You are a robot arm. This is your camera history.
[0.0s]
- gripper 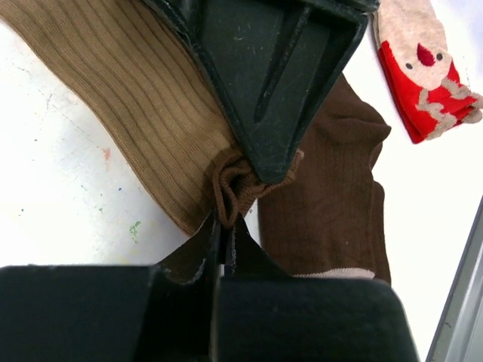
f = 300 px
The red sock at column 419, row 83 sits 0.230 m from the camera.
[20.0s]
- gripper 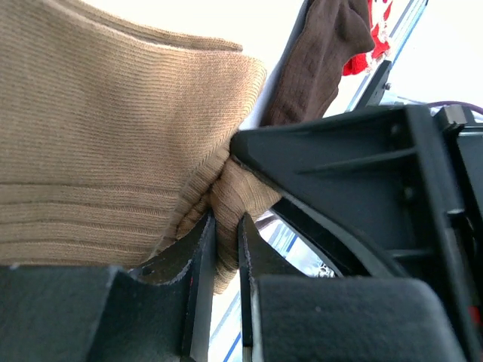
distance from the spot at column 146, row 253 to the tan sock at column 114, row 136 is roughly 0.054 m
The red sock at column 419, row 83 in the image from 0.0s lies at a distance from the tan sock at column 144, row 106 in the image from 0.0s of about 0.210 m.
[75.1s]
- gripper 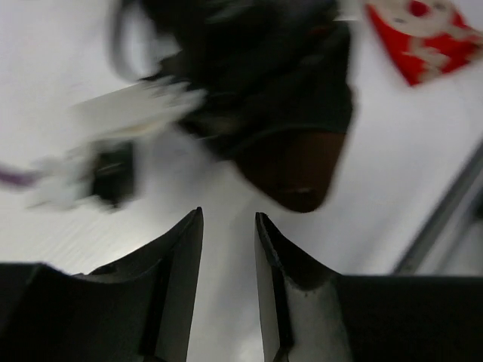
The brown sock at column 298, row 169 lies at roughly 0.206 m from the camera.
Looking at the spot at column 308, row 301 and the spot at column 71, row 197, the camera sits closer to the spot at column 308, row 301.
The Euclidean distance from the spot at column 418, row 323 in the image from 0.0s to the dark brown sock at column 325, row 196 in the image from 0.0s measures 0.121 m.
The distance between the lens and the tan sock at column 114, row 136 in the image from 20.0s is 0.092 m.
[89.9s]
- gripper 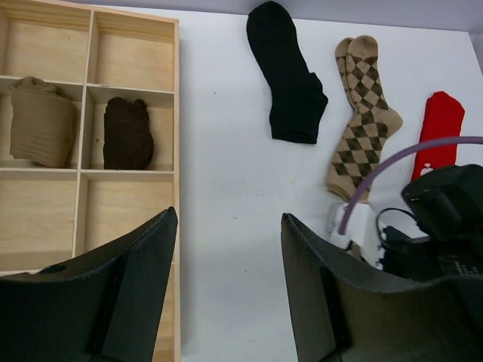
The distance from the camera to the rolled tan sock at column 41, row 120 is 0.327 m.
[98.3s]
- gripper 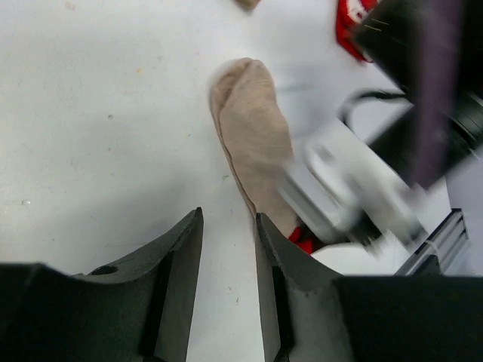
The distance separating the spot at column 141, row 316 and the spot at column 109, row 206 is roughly 0.156 m.
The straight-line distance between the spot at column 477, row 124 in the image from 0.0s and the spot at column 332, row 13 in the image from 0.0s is 0.259 m.
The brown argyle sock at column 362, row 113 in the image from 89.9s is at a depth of 0.510 m.
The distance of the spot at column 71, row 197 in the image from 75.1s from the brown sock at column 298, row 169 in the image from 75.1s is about 0.139 m.
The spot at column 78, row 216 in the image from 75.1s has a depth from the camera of 0.214 m.
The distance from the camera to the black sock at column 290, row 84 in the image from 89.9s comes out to 0.477 m.
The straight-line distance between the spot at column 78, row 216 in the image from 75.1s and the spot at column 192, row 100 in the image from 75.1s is 0.144 m.
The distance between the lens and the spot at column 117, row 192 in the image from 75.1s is 0.137 m.
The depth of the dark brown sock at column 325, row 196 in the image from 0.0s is 0.182 m.
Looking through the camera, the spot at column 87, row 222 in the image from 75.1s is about 0.213 m away.
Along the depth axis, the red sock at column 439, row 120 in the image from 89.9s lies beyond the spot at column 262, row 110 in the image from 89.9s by 0.089 m.
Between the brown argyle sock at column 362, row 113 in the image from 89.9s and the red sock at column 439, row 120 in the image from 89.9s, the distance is 0.177 m.
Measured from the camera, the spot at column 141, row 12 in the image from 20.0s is 0.087 m away.
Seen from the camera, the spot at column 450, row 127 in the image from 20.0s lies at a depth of 0.112 m.
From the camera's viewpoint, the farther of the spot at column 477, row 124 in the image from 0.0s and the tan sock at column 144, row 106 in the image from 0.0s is the spot at column 477, row 124 in the image from 0.0s.
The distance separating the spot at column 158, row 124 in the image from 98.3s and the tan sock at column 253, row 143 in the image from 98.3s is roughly 0.084 m.
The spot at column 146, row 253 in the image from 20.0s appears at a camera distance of 0.123 m.
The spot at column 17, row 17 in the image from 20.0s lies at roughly 0.063 m from the camera.
